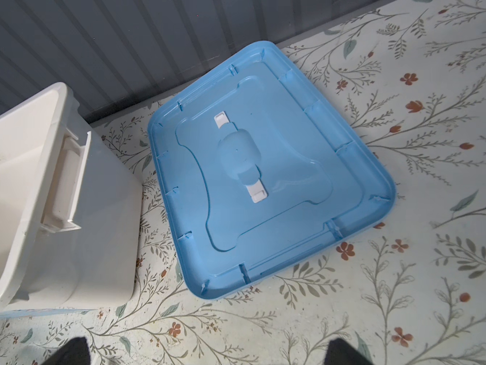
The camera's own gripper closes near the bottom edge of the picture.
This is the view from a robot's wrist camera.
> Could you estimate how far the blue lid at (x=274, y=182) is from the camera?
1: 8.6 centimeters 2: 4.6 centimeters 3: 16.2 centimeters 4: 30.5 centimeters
4
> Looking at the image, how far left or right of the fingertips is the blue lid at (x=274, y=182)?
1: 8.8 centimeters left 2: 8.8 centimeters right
2
